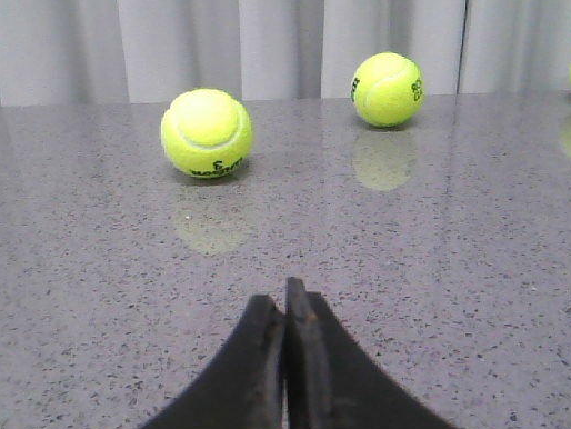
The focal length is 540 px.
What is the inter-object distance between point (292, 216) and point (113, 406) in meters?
0.173

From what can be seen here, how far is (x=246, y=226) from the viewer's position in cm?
34.2

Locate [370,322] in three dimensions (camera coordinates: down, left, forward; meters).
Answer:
(0.049, -0.039, 0.248)

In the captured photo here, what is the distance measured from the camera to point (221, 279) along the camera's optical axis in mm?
288

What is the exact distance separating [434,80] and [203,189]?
0.353m

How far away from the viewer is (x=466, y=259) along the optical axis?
0.293 m

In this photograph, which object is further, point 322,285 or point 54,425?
point 322,285

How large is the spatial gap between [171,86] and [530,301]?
487mm

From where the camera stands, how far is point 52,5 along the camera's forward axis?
23.37 inches

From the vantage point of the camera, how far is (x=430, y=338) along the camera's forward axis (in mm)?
237

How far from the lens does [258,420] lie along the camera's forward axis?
69 mm

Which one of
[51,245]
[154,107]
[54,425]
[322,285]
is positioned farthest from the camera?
[154,107]

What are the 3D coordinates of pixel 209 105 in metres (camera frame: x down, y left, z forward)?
(-0.076, 0.053, 0.376)

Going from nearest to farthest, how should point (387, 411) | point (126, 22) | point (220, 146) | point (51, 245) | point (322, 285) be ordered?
point (387, 411) → point (322, 285) → point (51, 245) → point (220, 146) → point (126, 22)

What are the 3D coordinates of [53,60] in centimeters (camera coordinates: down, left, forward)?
(-17.6, 26.4, 62.2)

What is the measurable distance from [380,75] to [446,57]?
0.572 ft

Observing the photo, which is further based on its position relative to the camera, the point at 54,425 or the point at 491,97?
the point at 491,97

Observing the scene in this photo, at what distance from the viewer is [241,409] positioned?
0.235 feet

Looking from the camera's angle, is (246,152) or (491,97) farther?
(491,97)

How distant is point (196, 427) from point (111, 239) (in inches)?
11.20

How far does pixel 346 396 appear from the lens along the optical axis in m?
0.075

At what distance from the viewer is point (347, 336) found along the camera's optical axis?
3.79 inches

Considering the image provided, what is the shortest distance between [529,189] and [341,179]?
0.128 m
